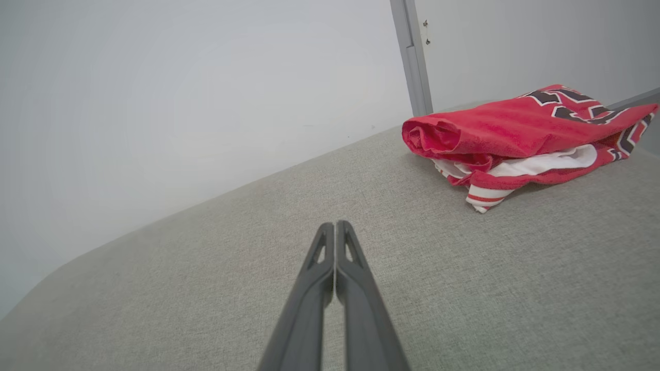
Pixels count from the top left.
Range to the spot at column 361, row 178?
Its depth is about 331mm.
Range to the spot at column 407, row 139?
Its depth is about 299mm.
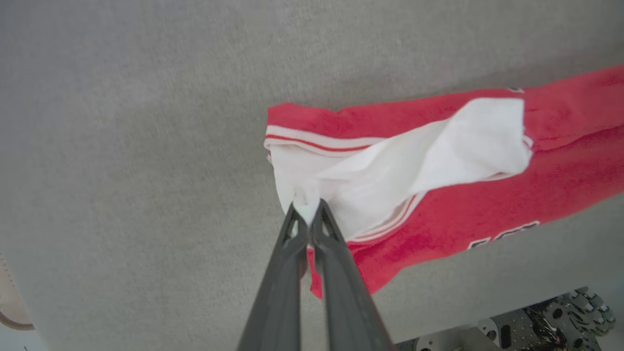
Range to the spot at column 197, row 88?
Its depth is about 228mm.
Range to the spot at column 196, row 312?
Its depth is about 247mm.
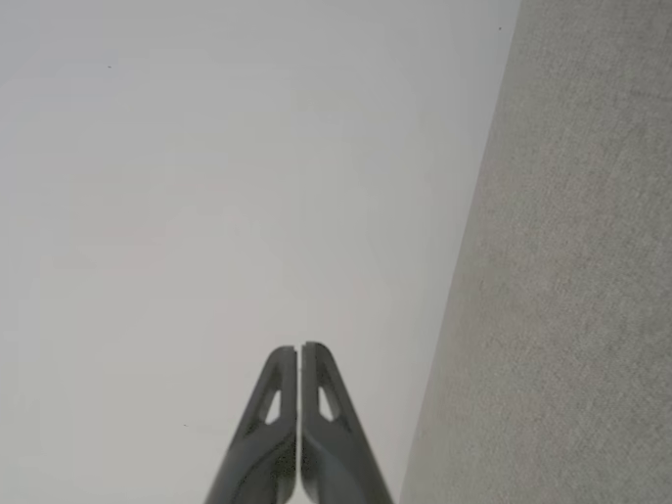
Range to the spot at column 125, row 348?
Its depth is about 576mm.
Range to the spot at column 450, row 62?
Its depth is about 535mm.
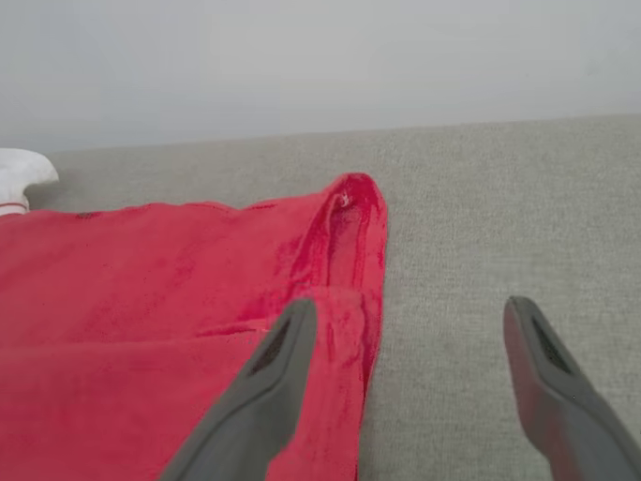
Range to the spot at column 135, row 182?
Its depth is about 403mm.
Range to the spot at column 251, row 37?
Its depth is about 492mm.
